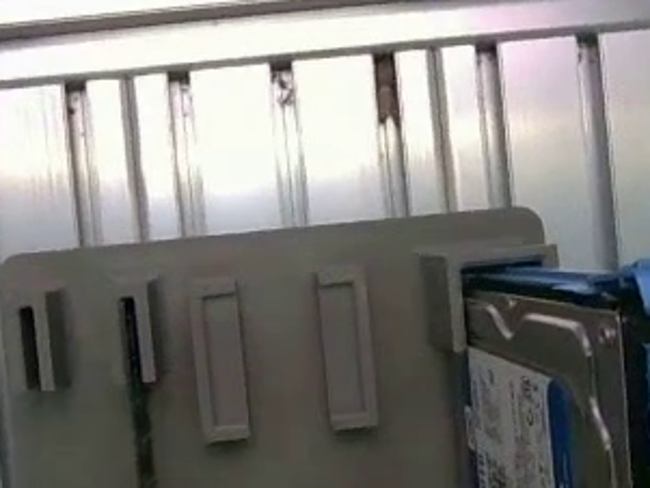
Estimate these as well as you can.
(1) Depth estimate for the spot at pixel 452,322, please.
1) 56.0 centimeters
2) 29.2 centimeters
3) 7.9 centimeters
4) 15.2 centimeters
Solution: 2)
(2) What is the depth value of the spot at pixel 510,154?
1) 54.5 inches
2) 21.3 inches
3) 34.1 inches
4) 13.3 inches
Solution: 4)
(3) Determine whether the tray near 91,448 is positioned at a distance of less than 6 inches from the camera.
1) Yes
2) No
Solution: 2)
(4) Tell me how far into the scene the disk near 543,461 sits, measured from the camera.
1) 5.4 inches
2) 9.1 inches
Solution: 2)
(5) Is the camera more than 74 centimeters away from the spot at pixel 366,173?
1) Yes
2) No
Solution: 2)
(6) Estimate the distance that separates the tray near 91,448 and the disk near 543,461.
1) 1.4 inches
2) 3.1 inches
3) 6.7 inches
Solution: 3)
